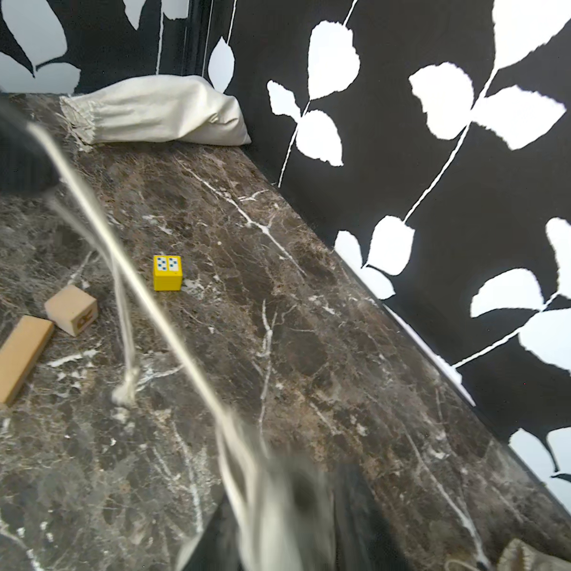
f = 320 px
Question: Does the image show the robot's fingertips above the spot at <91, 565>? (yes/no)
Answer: Yes.

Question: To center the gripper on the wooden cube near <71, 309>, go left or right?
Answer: Pretty sure it's left.

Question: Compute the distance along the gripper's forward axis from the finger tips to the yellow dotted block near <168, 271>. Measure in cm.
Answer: Around 27.4 centimetres forward.

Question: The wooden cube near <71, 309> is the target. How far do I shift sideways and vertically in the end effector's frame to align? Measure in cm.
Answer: To center the wooden cube near <71, 309> on the tool axis, the gripper moves 21.3 centimetres to the left and 5.9 centimetres down.

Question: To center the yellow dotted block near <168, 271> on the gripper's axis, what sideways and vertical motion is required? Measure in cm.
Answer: Move the gripper 14.6 centimetres to the left and 5.5 centimetres down.

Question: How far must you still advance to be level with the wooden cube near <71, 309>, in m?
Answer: Still 0.200 metres.

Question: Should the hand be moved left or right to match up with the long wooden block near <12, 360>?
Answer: The answer is left.

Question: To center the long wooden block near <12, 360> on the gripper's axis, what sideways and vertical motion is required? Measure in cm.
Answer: The sideways and vertical offset from the gripper's axis to the long wooden block near <12, 360> is 24.4 centimetres to the left and 8.2 centimetres down.

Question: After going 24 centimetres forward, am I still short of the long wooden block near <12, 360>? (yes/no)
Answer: No

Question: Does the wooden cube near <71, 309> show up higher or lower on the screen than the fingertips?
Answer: In the camera image, the wooden cube near <71, 309> appears higher than the fingertips.

